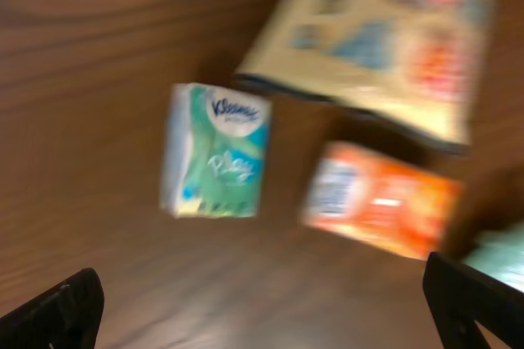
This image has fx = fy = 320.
Would you mind estimating how wide the snack bag at x=380, y=203 is? -> Roughly 5.2 centimetres.
What's the distance from my viewpoint to the snack bag at x=380, y=203? -> Roughly 18.8 centimetres.
What's the overall length of the snack bag at x=380, y=203? -> Roughly 8.5 centimetres.
